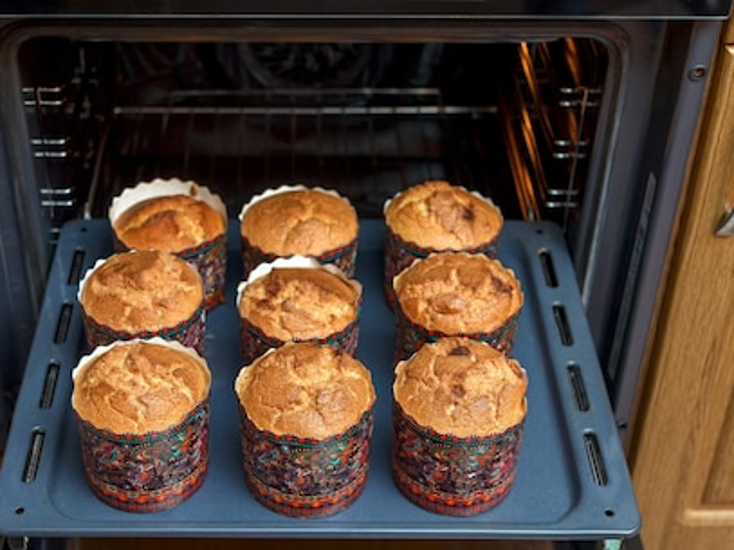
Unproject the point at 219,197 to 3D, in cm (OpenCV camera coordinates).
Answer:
(-20, -10, 165)

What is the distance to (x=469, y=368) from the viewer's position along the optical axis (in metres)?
1.26

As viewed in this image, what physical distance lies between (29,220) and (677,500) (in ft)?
2.99

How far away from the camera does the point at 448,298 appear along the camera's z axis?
1.35 metres

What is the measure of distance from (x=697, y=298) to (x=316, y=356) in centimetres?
47

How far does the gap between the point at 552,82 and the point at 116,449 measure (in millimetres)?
815

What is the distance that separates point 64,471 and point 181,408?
0.54 ft

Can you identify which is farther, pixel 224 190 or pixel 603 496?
pixel 224 190

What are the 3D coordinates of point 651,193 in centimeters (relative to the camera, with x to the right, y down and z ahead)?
(32, -9, 141)

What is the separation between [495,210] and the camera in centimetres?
152

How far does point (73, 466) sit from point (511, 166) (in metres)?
0.85

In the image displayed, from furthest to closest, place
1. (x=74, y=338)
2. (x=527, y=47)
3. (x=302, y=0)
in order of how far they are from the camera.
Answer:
(x=527, y=47), (x=74, y=338), (x=302, y=0)

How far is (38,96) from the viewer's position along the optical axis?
149 centimetres

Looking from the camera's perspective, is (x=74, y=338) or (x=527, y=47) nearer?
(x=74, y=338)

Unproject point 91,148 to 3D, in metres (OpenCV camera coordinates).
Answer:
(-0.39, -0.18, 1.76)

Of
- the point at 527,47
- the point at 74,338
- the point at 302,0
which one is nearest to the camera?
the point at 302,0

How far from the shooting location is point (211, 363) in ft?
4.71

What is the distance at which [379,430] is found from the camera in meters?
1.36

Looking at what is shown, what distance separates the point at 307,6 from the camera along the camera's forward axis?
3.99 ft

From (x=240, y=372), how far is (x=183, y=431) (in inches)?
4.8

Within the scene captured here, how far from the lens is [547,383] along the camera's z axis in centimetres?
143

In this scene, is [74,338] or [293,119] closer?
[74,338]

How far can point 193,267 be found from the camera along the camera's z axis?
4.71 ft
